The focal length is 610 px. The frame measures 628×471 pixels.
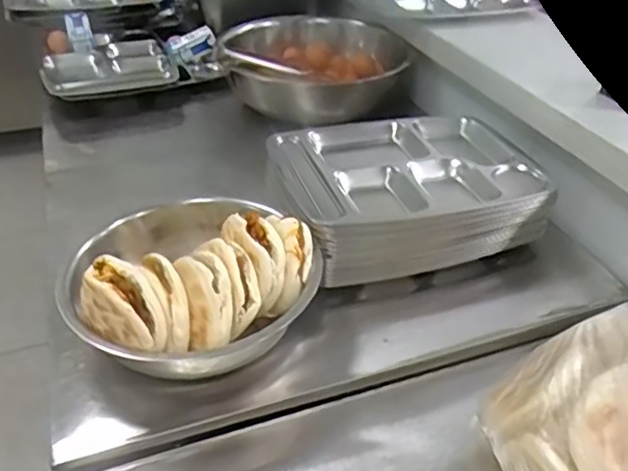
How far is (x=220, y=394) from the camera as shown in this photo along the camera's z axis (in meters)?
0.668

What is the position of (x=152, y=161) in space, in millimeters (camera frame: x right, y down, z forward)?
(-380, -174, 1441)

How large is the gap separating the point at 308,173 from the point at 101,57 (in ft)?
2.279

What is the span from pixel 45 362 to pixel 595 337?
1407mm

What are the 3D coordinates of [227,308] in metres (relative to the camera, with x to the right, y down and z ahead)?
(-0.087, 0.074, 0.615)

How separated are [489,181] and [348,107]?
391 millimetres

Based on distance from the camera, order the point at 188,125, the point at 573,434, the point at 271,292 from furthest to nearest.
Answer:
the point at 188,125 > the point at 271,292 > the point at 573,434

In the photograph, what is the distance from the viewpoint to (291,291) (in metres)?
0.669

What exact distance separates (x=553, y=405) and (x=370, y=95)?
715 millimetres

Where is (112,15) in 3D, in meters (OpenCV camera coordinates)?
(-0.444, -0.485, 1.351)

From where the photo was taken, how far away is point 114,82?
3.984ft

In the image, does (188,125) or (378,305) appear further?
(188,125)

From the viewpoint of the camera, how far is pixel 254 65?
1.095m

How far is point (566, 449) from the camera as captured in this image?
1.594 ft

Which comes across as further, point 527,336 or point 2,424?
point 2,424

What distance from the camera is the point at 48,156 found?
1229 millimetres

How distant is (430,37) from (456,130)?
0.726 ft

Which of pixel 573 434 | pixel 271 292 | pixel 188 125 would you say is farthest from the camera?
pixel 188 125

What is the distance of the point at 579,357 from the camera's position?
1.768ft

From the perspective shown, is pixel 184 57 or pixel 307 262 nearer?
pixel 307 262

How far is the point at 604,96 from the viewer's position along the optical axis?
85.6cm

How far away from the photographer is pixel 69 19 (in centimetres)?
124.9

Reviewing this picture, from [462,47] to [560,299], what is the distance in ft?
1.410
